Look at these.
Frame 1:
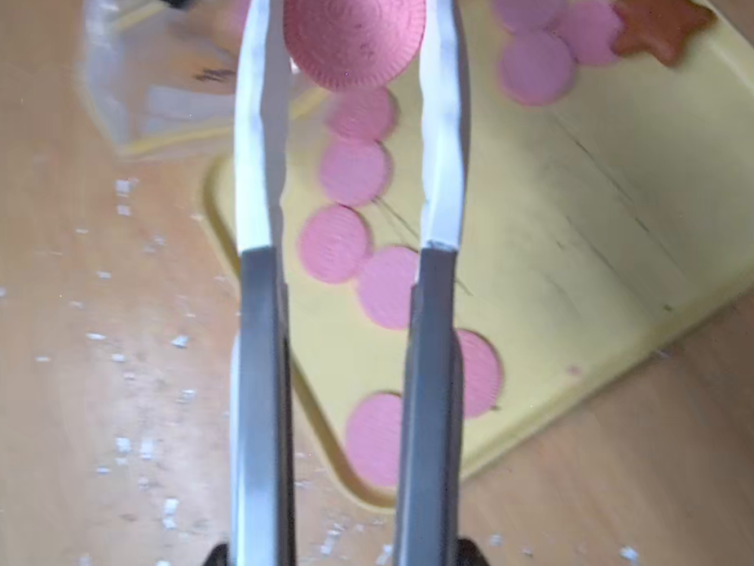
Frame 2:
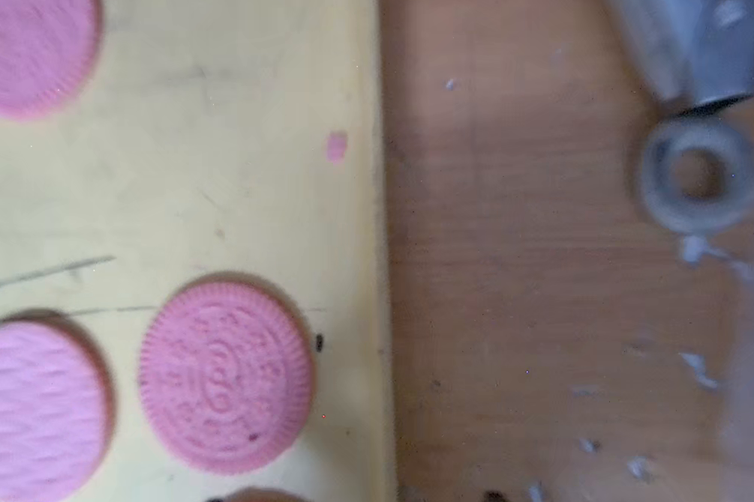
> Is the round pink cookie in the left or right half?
Left.
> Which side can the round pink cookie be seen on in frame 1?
Right.
